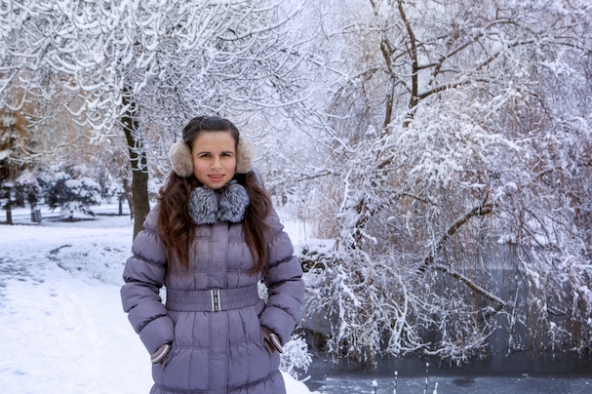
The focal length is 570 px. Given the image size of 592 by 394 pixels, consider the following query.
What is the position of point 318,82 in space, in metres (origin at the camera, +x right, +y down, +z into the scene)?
(0.39, -1.98, 9.81)

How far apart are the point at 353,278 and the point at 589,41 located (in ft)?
15.8

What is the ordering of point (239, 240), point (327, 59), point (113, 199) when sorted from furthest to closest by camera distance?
point (113, 199) > point (327, 59) > point (239, 240)

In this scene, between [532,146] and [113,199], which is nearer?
[532,146]

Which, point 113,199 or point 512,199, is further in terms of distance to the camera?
point 113,199

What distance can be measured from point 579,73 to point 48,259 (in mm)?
8819

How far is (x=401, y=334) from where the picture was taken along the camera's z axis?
812 centimetres

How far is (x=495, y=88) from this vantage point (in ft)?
26.2

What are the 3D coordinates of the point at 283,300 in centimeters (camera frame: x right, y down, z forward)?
(-5, 43, 234)

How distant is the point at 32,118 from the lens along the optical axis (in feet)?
37.6

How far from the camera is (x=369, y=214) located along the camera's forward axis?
26.1ft

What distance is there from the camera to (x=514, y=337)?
26.1 feet

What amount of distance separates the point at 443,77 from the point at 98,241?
8.31 m

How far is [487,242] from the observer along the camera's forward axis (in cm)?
735

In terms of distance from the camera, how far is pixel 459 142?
702cm

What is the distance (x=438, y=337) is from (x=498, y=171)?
106 inches

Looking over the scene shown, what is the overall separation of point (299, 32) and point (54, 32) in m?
4.27

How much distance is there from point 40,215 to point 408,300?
1784 cm

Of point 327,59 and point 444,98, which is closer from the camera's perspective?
point 444,98

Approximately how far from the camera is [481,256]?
24.7ft

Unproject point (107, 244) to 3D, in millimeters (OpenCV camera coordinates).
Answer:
(-4136, 1039, 12481)

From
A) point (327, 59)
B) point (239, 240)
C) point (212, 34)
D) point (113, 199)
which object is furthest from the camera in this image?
point (113, 199)

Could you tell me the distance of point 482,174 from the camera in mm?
7013
